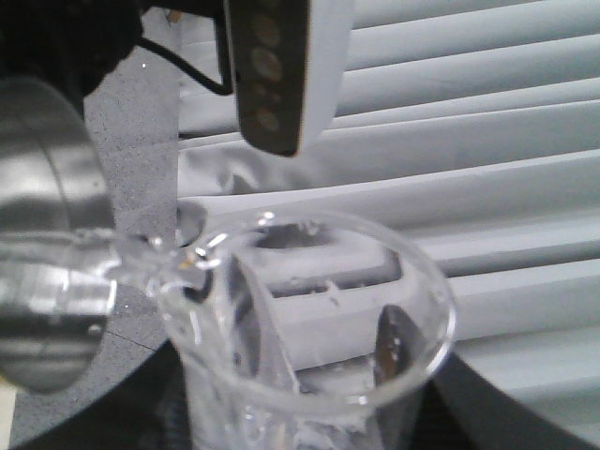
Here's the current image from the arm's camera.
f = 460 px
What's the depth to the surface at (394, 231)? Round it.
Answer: 72 centimeters
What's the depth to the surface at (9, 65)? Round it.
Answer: 10 centimeters
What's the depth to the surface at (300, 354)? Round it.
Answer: 11 centimeters
